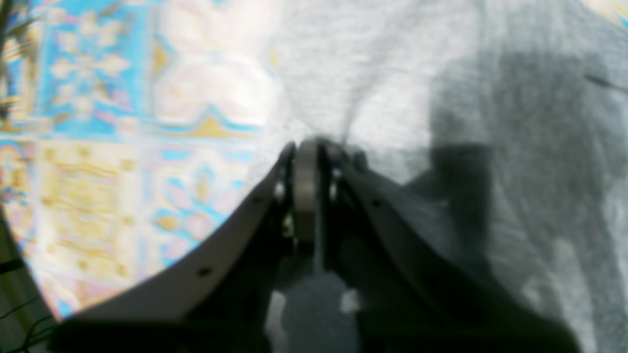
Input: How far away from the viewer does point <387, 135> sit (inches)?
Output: 4.4 inches
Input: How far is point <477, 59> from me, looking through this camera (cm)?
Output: 9.9 centimetres
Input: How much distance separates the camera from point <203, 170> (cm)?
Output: 13.6 centimetres
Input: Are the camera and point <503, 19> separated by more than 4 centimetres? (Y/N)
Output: Y
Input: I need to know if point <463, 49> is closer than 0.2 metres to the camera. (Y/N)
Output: Y
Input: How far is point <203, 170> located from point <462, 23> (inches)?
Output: 5.1 inches
